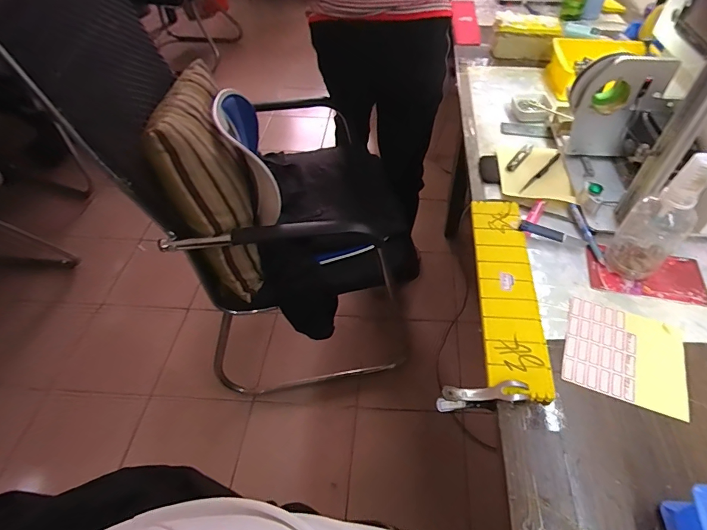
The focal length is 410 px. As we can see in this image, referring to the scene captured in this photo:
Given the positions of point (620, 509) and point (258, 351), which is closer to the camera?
point (620, 509)

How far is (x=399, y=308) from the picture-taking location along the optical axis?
125.5 cm

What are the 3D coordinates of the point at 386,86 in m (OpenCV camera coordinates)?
(0.096, -0.495, 1.122)

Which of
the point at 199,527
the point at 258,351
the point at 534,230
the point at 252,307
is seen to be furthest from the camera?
the point at 258,351

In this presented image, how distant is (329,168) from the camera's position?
48.09 inches

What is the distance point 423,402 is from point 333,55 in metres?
0.997

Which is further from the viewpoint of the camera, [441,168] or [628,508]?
[441,168]

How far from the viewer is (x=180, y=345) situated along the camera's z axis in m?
1.518

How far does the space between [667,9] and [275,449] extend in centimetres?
140.3

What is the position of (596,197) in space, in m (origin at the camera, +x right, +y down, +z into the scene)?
(0.414, -0.115, 0.659)

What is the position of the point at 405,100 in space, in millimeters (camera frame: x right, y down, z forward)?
(148, -458, 1128)

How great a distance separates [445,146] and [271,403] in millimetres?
1195

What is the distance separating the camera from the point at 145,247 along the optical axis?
1.859 meters

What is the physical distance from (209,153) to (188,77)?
263 millimetres

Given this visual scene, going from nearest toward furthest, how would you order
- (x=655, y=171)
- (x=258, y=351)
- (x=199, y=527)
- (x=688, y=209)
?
(x=199, y=527), (x=688, y=209), (x=655, y=171), (x=258, y=351)

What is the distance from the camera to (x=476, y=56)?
1134 millimetres

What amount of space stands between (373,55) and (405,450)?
110.6cm

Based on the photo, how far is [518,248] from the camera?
0.631 meters

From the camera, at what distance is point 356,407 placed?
1.249 metres

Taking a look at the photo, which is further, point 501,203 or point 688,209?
point 501,203

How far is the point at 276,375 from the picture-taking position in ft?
4.279

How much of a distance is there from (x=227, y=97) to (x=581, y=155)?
0.790 meters

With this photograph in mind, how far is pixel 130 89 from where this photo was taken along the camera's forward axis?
1.007 m
